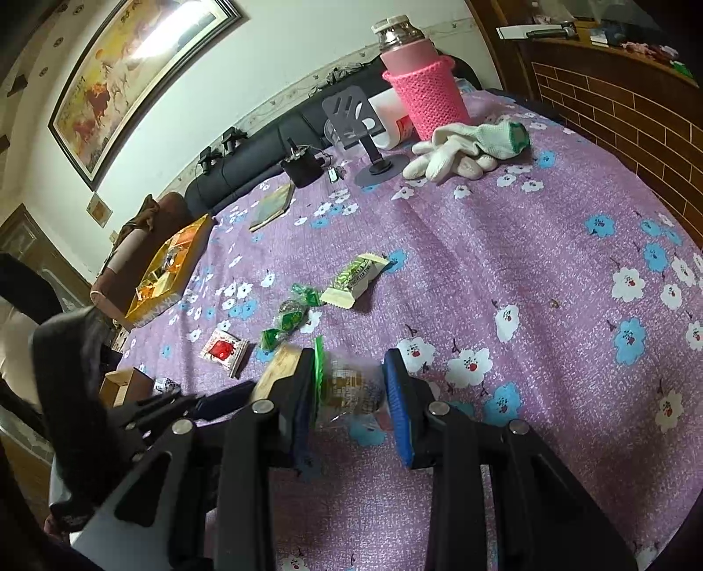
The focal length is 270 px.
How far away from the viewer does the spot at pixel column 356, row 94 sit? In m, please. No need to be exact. 0.28m
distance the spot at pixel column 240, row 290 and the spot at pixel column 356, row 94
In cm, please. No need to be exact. 29cm
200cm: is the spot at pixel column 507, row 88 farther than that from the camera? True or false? False
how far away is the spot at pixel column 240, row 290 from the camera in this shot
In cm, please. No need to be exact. 31cm
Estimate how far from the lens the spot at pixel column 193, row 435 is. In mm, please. 61mm
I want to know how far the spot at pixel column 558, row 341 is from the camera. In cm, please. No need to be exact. 11cm
